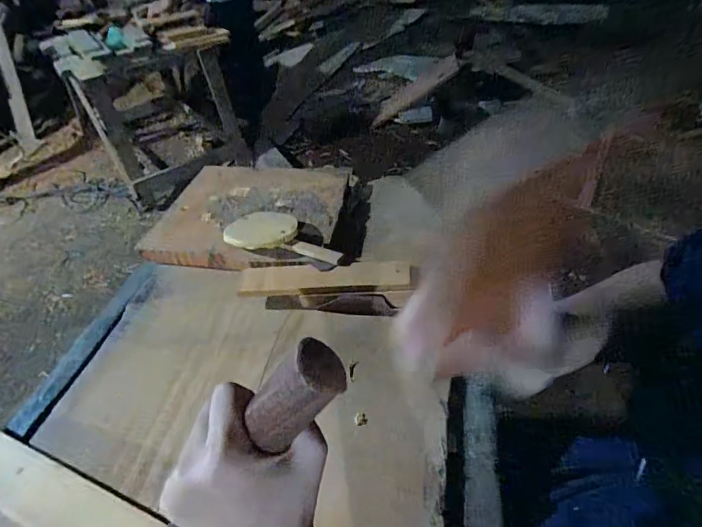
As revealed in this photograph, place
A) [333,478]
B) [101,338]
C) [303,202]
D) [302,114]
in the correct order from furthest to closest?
[302,114] → [303,202] → [101,338] → [333,478]

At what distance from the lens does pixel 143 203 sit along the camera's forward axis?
6.694ft

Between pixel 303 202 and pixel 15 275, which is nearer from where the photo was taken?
pixel 303 202

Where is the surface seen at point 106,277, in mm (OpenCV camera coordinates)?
(-1000, 59, 1750)

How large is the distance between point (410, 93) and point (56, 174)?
203.9 centimetres

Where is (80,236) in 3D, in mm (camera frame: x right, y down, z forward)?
(-1250, -126, 1975)

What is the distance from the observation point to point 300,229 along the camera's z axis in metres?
0.625

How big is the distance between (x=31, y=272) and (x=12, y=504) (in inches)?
64.80

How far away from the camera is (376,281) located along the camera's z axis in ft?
1.703

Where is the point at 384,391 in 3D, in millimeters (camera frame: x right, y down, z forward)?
(35, 134, 448)

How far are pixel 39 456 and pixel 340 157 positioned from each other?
221.2 cm

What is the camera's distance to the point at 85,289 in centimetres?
169.8

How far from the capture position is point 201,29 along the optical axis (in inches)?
79.21

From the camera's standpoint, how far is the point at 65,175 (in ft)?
7.850

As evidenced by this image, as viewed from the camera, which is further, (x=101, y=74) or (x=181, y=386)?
(x=101, y=74)

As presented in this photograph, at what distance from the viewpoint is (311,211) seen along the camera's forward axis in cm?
65.9

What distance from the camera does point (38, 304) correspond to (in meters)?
1.592

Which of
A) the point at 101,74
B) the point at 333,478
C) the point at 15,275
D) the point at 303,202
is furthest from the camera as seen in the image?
the point at 101,74

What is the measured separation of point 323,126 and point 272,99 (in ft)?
1.120

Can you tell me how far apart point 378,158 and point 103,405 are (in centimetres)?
223.9

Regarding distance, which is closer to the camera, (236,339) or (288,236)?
(236,339)

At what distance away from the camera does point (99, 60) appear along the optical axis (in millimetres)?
1795

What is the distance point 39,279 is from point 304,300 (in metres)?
1.609
